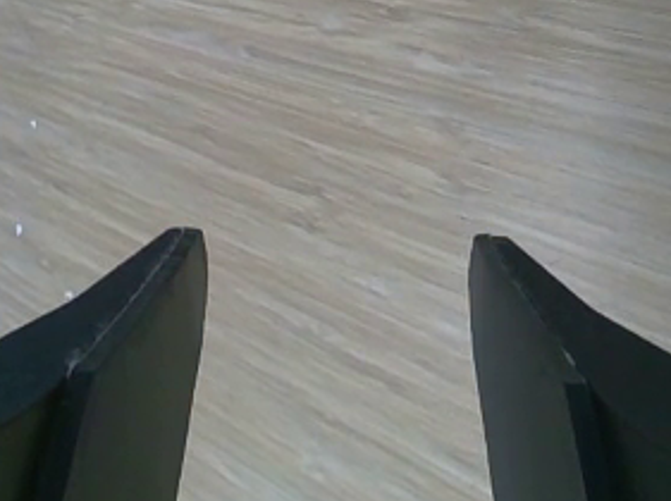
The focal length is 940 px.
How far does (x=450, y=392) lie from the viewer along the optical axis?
28.1 centimetres

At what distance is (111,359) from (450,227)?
0.184 m

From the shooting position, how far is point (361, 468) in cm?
31.3

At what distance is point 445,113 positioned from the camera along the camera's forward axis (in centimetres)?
26.2

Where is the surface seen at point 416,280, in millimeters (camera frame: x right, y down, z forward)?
(24, 8, 281)

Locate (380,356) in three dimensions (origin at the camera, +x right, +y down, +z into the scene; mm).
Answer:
(14, 32, 297)

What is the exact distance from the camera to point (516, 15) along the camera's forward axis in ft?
0.787

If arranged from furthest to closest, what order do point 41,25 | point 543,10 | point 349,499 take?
1. point 41,25
2. point 349,499
3. point 543,10

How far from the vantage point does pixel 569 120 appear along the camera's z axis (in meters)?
0.236

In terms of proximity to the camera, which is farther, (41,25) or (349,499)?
(41,25)

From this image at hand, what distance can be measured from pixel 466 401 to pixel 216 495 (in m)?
0.134

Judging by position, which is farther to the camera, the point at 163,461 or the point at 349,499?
the point at 349,499

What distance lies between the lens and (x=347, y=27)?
0.279 metres

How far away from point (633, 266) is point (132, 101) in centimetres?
20.8

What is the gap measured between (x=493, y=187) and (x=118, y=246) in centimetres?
18.3

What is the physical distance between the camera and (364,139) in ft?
0.931

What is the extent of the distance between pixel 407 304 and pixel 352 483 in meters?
0.070

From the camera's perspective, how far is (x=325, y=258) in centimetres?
30.5

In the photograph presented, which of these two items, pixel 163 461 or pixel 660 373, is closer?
pixel 660 373

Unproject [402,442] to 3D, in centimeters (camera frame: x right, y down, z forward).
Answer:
(2.1, 5.9, 29.9)

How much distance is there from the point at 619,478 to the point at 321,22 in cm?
23.4

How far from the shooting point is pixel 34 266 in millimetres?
433

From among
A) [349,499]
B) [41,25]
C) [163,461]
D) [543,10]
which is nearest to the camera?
[163,461]
